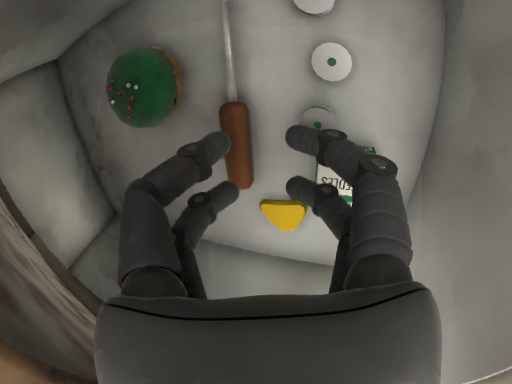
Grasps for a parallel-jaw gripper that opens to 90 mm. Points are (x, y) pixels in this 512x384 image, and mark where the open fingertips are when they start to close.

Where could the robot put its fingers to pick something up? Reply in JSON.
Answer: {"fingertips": [[298, 71], [364, 53]]}

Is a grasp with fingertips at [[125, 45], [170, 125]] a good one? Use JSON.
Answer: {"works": true}

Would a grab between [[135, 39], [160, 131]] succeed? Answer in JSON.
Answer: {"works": true}

